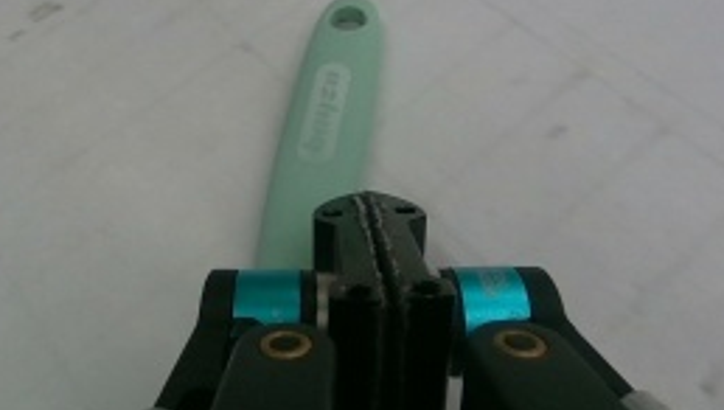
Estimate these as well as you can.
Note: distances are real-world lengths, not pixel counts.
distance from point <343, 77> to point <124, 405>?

Looks like 78 mm.

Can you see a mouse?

No.

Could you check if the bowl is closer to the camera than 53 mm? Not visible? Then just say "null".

null

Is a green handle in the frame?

Yes.

